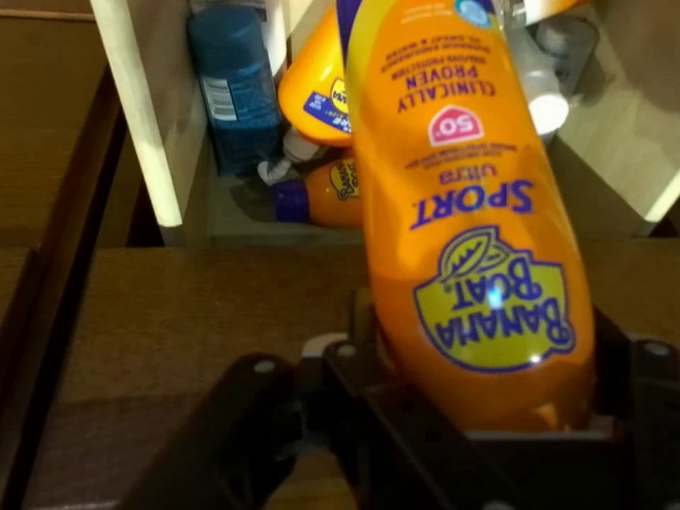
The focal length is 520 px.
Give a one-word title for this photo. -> Sunscreen
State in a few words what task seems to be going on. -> moving a sunscreen bottle
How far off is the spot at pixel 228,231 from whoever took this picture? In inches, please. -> 16.4 inches
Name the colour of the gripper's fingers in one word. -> black
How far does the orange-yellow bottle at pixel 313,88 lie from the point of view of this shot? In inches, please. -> 13.9 inches
